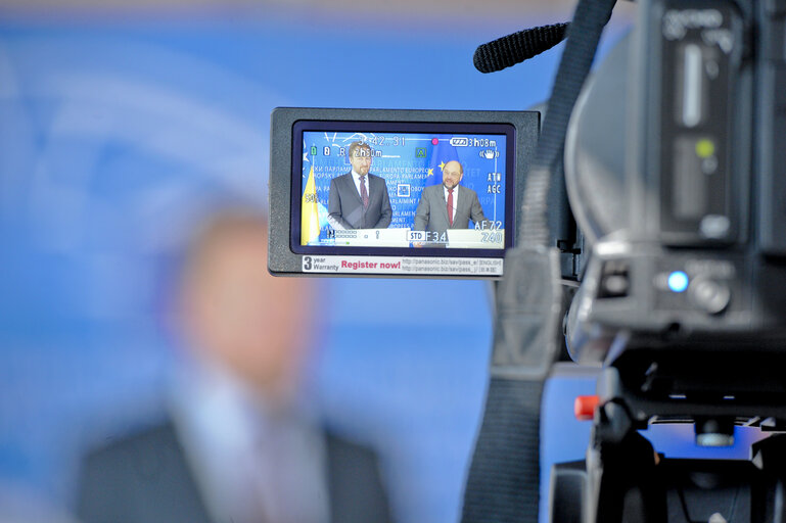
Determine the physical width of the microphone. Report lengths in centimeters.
1.0

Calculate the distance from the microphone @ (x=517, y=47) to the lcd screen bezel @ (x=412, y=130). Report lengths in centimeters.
9.5

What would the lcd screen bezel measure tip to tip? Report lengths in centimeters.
9.0

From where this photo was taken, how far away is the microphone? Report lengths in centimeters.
45.0

